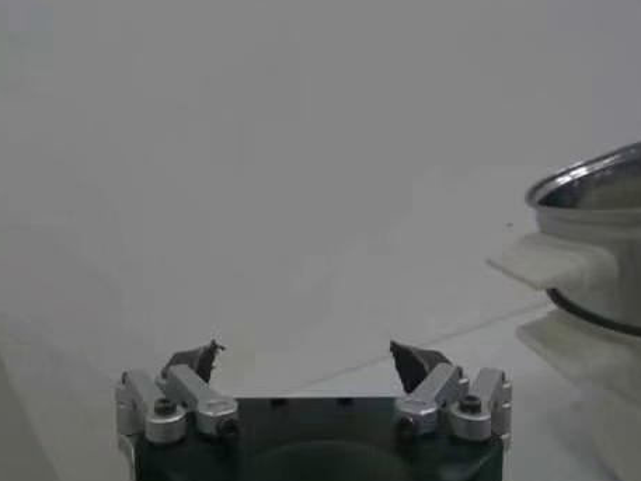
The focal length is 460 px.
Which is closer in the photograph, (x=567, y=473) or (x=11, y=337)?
(x=567, y=473)

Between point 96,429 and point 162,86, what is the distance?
0.504 metres

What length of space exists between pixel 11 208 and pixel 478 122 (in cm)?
63.6

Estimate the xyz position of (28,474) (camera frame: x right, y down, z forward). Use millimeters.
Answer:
(-447, 359, 660)

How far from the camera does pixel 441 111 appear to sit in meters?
0.625

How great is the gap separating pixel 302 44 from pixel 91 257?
0.398 metres

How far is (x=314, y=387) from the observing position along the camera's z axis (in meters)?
0.652

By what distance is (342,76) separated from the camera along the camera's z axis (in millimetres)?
603

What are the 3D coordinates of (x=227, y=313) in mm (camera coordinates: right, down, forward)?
(-132, 103, 643)

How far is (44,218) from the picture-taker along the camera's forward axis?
0.590m

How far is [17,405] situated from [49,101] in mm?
440

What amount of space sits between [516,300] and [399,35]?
401 mm

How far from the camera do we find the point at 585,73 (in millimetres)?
638

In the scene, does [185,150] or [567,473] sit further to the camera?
[185,150]

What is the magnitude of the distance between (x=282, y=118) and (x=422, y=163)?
0.197m

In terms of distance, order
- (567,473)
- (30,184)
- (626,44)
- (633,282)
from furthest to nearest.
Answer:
(626,44), (30,184), (567,473), (633,282)

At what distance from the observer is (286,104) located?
601 mm

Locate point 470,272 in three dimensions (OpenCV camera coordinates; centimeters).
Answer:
(21.0, 4.6, 67.1)

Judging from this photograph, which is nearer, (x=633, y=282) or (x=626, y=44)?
(x=633, y=282)

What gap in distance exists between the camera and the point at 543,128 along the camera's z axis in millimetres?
645

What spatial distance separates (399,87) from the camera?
61.4 centimetres

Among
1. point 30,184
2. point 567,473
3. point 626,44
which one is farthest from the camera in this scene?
point 626,44

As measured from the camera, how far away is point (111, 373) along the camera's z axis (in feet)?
2.100
